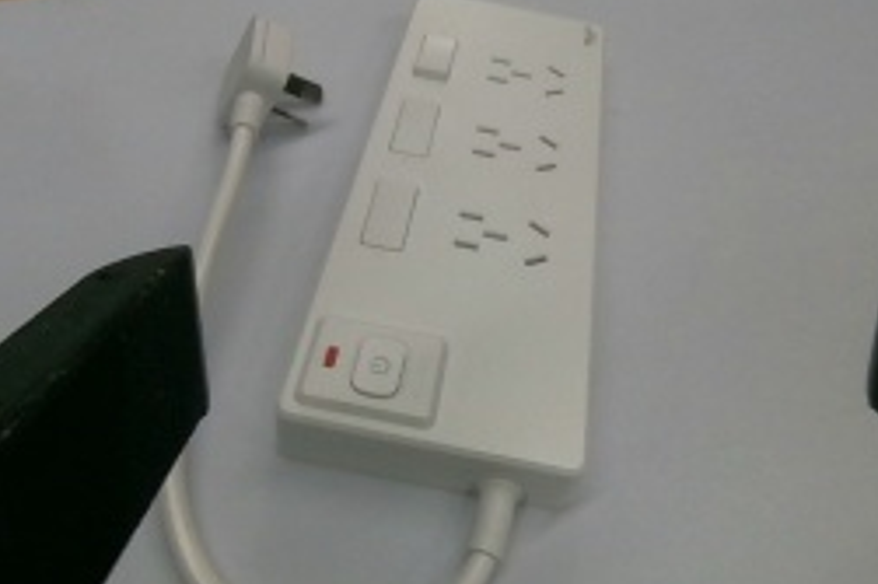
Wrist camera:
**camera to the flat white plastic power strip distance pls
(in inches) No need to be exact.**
Maybe 10in.

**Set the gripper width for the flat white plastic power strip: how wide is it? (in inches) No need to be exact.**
I'd put it at 3in.

